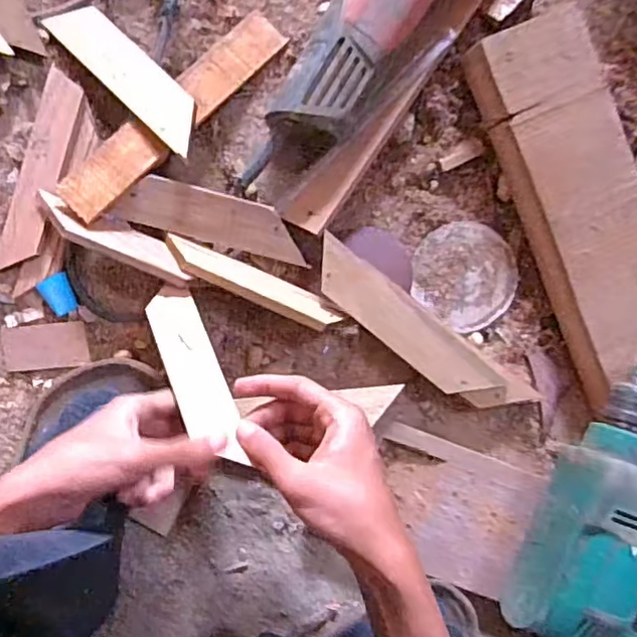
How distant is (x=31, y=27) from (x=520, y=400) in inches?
18.42

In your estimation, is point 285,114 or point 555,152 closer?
point 285,114

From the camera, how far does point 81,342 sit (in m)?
0.454

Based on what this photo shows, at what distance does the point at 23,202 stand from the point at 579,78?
41.0 cm

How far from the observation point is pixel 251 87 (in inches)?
19.17

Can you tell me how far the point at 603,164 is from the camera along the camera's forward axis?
0.500 meters

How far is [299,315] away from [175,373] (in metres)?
0.103

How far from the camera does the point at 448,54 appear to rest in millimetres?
505

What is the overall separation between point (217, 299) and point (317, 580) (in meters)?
0.242

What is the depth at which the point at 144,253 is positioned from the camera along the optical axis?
1.446 feet

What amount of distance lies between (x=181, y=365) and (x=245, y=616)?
0.224m

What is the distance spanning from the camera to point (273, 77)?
19.34 inches

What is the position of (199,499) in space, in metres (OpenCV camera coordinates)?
(-0.098, 0.149, 0.477)

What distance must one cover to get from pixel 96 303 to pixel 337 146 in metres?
0.215

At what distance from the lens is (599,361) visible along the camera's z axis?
1.617 ft

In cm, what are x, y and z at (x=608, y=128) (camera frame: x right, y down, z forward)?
(19.5, -12.9, 50.0)

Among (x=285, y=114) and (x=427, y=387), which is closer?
(x=285, y=114)

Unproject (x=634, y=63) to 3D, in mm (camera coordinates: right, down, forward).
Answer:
(225, -183, 536)

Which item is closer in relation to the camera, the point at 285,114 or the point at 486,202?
the point at 285,114

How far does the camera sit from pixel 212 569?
478 millimetres

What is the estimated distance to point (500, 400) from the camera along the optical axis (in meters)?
0.493
